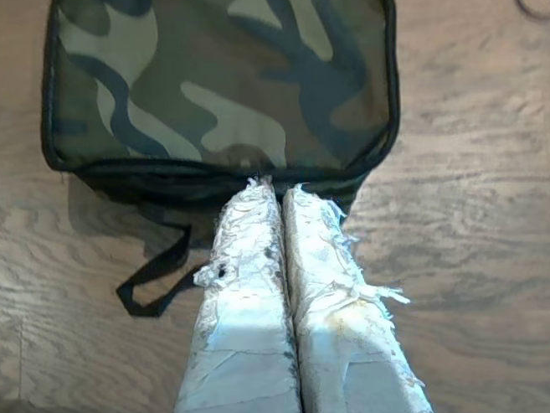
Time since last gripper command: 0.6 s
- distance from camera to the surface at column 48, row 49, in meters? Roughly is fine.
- Roughly 0.48 metres.
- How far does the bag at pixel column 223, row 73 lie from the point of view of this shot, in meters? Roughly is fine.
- Roughly 0.48 metres.
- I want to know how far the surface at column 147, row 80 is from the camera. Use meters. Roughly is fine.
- Roughly 0.48 metres.
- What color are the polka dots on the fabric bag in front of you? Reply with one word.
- Camouflage
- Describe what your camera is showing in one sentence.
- My two worn, pale gripper fingers are reaching toward a camouflage-patterned bag with black trim on a wood-look surface.
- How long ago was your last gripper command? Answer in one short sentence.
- My last gripper command was 0.6 s ago.
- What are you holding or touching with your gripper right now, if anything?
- The edge of the camouflage bag, it seems
